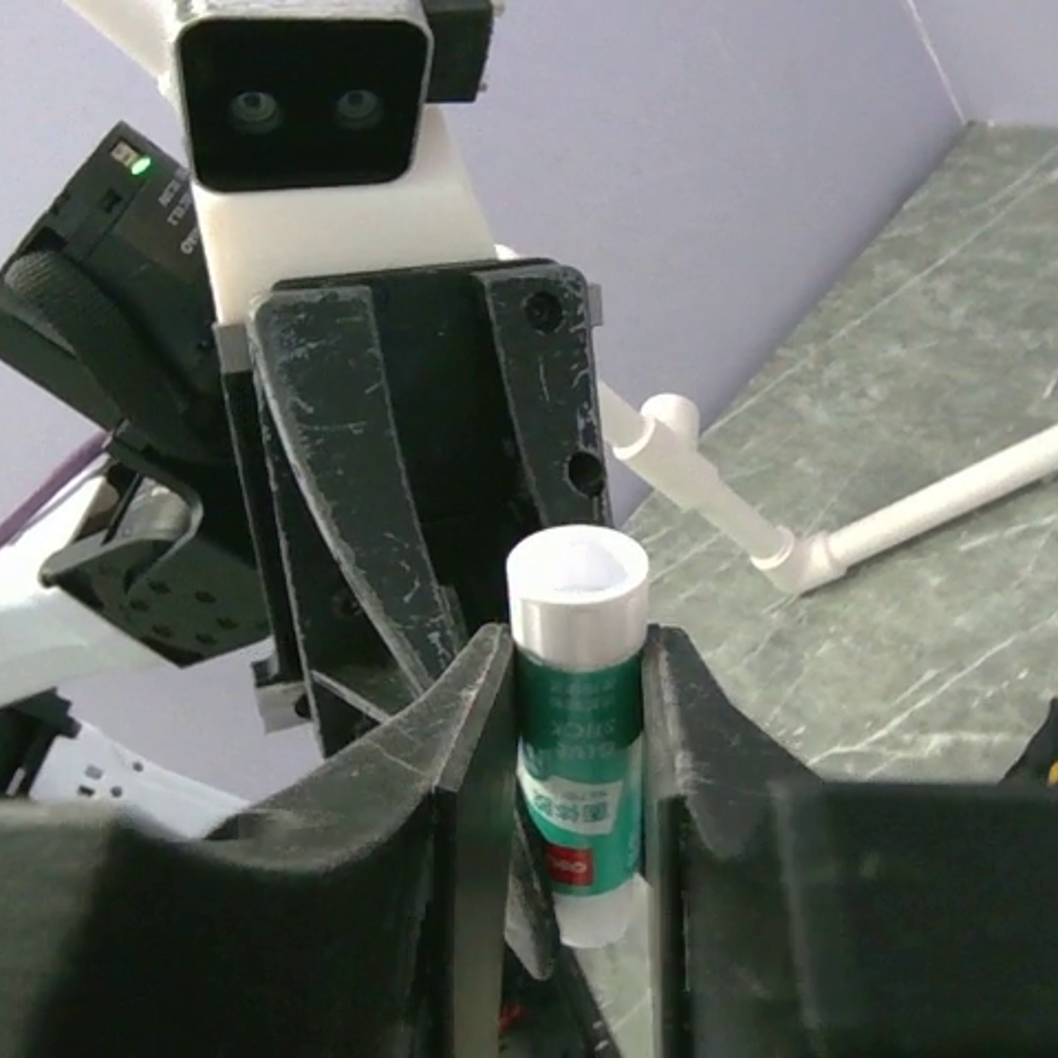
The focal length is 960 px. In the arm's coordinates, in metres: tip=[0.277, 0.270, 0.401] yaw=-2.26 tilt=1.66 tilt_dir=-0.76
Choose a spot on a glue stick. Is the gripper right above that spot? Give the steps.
Glue stick: at (574, 563)
Spot straight below the gripper: right of the image
Error right in the image ≈ 0.011 m (measured parallel to the ground, though from here the point appears left of the landing spot)
Error up in the image ≈ -0.002 m
Image right, in the arm's axes = (cos(yaw), sin(yaw)) = (cos(-2.26), sin(-2.26)) = (-0.636, -0.772)
Image up, in the arm's axes = (-sin(yaw), cos(yaw)) = (0.772, -0.636)
Move = error right × image right + error up × image up = 0.011 × (-0.636, -0.772) + (-0.002) × (0.772, -0.636) = (-0.009, -0.007) m
New position = tip + move = (0.277, 0.270) + (-0.009, -0.007) = (0.268, 0.263) m
Length of the move = √((-0.009)² + (-0.007)²) = 0.011 m
Lined up (within 0.02 m)? 0.011 < 0.02, so yes
